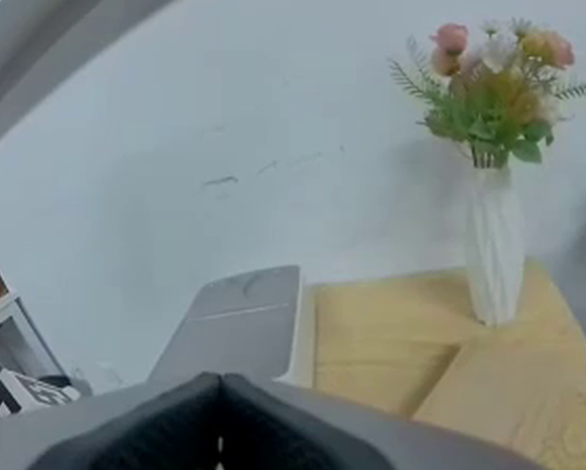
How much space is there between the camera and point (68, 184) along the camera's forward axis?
72.0 centimetres

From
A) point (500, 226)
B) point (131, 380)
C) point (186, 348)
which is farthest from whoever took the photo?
point (131, 380)

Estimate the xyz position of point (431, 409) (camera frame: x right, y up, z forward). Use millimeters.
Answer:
(142, -173, 298)

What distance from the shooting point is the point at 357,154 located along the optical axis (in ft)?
1.764

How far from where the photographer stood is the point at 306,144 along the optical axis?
0.549 meters

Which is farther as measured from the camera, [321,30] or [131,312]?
[131,312]

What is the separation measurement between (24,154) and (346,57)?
93.0cm

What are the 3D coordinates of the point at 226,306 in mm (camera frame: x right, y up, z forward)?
(-108, -121, 516)

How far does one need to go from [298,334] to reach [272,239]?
0.254 m

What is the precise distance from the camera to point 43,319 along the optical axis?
1.070 meters

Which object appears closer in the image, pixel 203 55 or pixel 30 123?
pixel 203 55

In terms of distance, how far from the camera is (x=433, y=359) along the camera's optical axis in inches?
16.20

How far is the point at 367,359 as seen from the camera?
44.7 centimetres

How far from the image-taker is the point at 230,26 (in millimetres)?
486

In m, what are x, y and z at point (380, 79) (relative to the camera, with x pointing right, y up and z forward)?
(0.146, 0.244, 0.480)

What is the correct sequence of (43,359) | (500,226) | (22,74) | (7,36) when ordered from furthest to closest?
(43,359)
(22,74)
(7,36)
(500,226)

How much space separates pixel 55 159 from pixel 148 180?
33.4 cm

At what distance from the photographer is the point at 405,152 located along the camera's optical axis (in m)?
0.518

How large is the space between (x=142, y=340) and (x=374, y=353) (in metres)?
0.757

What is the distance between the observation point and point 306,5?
0.451 m

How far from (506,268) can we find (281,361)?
0.296 m

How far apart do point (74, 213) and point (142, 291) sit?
0.302 meters

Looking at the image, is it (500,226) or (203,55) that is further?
(203,55)
